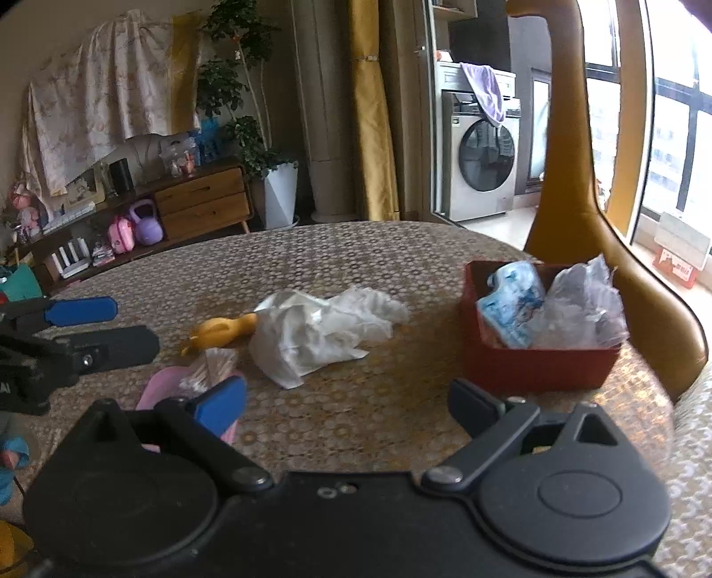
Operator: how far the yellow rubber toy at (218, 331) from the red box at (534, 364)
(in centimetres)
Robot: 37.9 centimetres
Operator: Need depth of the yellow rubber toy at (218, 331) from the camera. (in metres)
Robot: 0.412 metres
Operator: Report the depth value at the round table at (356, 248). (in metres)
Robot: 0.625 metres
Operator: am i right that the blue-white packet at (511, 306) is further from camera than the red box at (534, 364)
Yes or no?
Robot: yes
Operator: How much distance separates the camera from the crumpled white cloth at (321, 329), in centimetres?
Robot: 37.6 centimetres
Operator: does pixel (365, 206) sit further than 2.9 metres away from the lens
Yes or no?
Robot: no
